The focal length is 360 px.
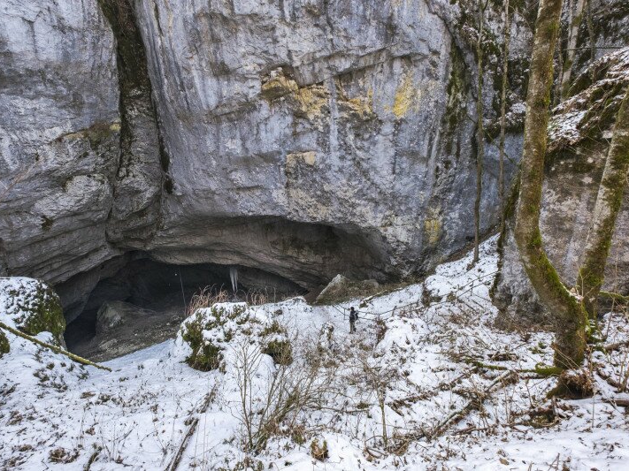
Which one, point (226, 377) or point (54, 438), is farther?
point (226, 377)

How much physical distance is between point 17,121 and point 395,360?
1178cm

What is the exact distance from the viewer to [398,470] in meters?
3.46

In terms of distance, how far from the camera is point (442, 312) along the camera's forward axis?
855cm

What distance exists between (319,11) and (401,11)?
91.7 inches

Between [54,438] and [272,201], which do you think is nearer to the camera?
[54,438]

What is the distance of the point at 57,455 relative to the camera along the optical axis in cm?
404

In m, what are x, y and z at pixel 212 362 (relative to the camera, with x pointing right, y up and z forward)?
(-1.93, -2.42, 6.75)

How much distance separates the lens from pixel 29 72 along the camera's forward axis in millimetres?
9739

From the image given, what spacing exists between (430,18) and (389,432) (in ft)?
35.8

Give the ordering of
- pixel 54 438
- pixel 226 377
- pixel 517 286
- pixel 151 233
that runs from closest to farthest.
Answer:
pixel 54 438
pixel 226 377
pixel 517 286
pixel 151 233

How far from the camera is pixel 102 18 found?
10770 millimetres

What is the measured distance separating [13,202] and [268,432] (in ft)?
36.6

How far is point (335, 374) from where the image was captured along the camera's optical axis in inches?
228

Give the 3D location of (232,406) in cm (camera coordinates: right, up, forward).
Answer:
(-119, -249, 516)

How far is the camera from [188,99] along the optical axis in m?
11.6

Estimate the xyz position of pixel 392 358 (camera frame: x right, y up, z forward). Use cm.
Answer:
(135, -213, 623)

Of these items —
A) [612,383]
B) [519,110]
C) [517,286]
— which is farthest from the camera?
[519,110]

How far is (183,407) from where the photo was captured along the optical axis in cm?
521

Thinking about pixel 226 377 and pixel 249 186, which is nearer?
pixel 226 377

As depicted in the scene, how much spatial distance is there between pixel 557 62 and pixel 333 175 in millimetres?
7713

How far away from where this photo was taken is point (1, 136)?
32.3 ft

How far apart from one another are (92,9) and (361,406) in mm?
12856
